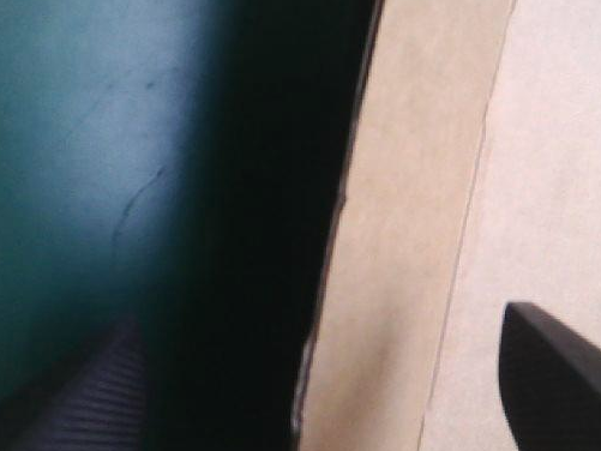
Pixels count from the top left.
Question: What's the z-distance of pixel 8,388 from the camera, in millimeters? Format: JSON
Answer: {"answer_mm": 137}

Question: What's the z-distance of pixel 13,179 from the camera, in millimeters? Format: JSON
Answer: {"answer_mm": 131}

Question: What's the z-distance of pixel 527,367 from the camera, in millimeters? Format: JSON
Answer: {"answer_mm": 105}

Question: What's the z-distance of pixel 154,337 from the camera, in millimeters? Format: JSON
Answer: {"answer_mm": 150}

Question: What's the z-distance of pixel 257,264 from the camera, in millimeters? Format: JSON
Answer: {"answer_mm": 159}

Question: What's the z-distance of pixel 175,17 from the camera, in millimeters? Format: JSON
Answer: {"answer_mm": 140}

